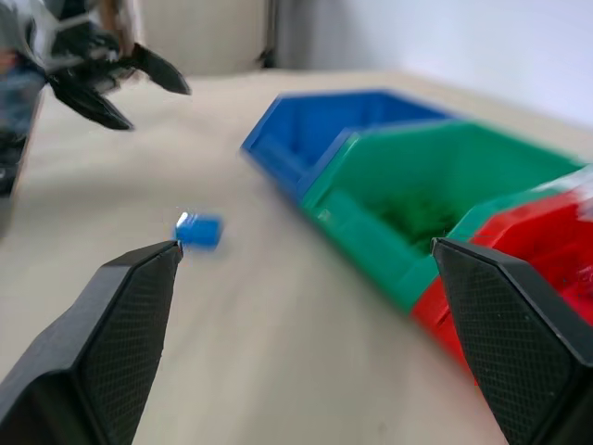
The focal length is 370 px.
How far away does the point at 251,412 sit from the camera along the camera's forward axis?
16.8cm

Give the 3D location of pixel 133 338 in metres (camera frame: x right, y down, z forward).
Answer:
(-0.030, 0.023, 0.070)

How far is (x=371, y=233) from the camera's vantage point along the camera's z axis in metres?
0.23

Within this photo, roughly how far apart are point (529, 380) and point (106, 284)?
79mm

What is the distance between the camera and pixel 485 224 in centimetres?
18.2

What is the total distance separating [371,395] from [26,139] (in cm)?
44.7

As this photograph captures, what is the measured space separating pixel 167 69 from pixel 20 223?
0.19 metres

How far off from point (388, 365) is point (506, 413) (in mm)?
127

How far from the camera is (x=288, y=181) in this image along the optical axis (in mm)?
289

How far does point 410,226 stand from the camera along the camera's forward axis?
0.27 meters

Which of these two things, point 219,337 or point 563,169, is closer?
point 219,337

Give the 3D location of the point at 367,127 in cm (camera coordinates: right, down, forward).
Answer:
(8.6, -10.8, 41.7)

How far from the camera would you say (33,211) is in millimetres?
291

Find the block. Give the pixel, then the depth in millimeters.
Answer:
(199, 230), 264 millimeters

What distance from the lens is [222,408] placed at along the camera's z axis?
0.551 feet

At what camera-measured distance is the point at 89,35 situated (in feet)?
0.96

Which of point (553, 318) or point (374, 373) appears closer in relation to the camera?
point (553, 318)

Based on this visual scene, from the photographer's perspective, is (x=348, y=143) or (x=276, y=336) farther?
(x=348, y=143)
